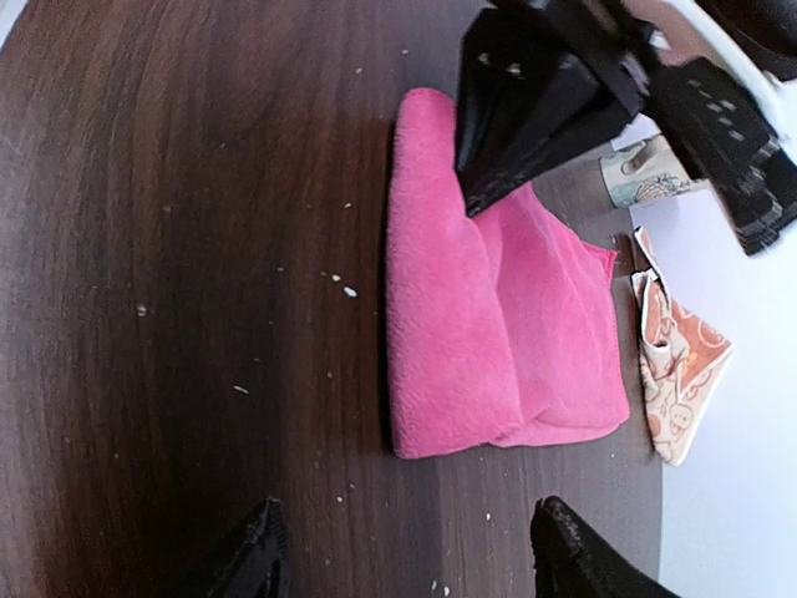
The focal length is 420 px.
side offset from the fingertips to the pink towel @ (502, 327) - 1.2 inches to the right
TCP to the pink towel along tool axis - 2.4 inches
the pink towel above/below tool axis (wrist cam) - 0.8 inches up
